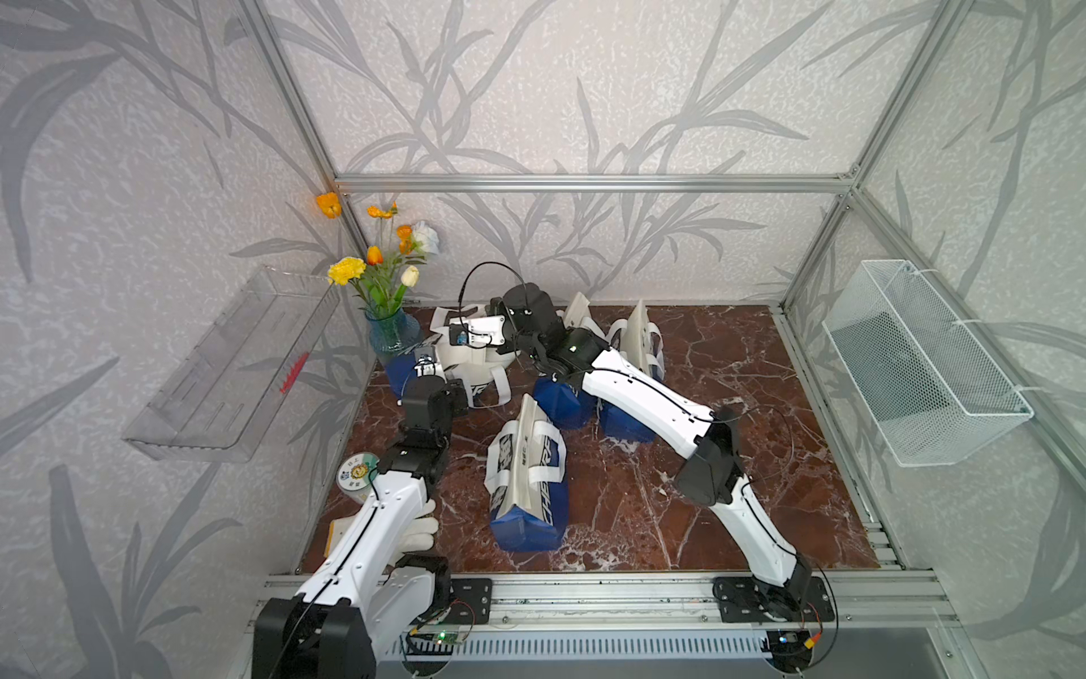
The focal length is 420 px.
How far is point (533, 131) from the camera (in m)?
0.894
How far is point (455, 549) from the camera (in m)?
0.812
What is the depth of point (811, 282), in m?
1.162
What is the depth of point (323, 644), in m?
0.384
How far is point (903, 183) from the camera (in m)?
0.850
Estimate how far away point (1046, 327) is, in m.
0.602
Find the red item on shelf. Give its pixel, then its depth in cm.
(293, 374), 68.6 cm
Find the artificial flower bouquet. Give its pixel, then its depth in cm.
(380, 280), 93.2 cm
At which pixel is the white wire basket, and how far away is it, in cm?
(948, 408), 60.9 cm
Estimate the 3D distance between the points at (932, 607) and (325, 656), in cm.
96.4
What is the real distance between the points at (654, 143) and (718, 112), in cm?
13.9
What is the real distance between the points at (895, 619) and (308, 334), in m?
1.132
